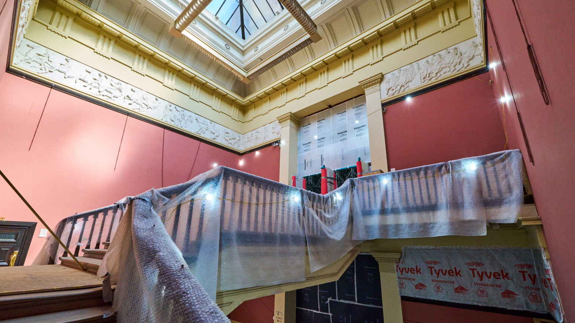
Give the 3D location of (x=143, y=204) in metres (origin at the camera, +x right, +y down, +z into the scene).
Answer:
(-0.91, 0.28, 1.64)

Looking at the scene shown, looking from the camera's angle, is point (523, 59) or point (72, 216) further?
point (72, 216)

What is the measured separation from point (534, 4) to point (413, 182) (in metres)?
2.00

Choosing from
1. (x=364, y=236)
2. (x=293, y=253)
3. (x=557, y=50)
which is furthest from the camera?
(x=364, y=236)

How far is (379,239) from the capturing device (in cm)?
396

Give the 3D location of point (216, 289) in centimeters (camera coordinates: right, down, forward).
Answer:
(-55, 102, 196)

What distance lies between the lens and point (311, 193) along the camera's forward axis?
118 inches

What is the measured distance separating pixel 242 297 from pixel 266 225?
0.68 metres

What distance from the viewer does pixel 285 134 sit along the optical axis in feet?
20.9

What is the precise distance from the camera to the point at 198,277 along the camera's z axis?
191 cm

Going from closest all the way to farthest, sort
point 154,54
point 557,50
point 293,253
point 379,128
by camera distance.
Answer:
1. point 557,50
2. point 293,253
3. point 379,128
4. point 154,54

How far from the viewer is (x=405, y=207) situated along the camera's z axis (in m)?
2.95

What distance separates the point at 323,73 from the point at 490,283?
5206 mm

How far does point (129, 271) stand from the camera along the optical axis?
1.33 meters

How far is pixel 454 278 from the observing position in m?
3.34

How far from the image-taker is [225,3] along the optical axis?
6529mm

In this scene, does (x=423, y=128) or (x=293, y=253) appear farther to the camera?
(x=423, y=128)

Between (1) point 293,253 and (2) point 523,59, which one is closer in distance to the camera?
(2) point 523,59

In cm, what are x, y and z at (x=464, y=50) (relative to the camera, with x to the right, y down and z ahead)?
(302, -188, 415)

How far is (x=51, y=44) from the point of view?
4.85 meters

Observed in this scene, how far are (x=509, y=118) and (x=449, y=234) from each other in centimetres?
163

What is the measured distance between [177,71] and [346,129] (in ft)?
14.1

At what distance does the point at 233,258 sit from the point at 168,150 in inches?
172
